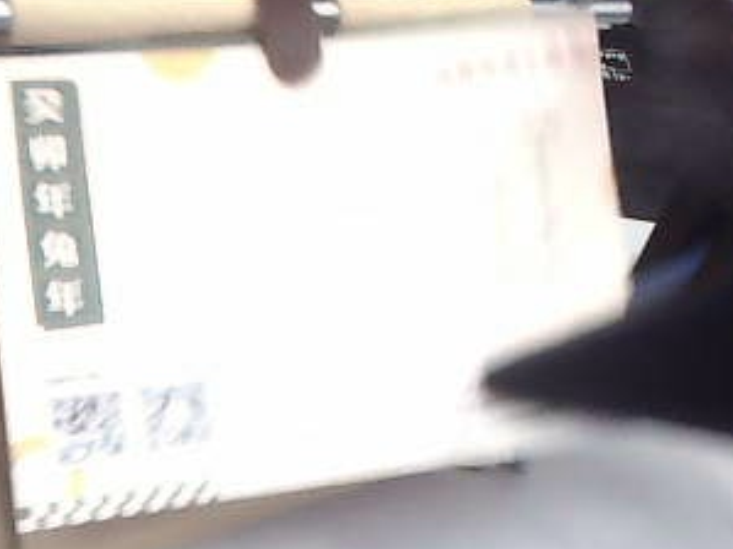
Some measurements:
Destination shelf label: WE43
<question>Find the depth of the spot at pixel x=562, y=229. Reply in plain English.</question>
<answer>Roughly 29.4 cm from the viewpoint.</answer>
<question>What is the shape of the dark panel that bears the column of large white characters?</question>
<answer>A tall, narrow rectangle</answer>
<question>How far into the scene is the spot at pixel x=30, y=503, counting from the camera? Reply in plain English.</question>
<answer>24.5 cm, roughly.</answer>
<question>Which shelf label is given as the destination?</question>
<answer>The destination shelf label is WE43.</answer>
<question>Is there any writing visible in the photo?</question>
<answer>Yes, there is.</answer>
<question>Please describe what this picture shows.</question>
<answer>The picture shows a blurry, overexposed white sheet or card with a vertical column of white characters on a dark panel at its left, and a dark pointed shape in front of its right side.</answer>
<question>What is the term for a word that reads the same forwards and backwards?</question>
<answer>Such a word is called a palindrome.</answer>
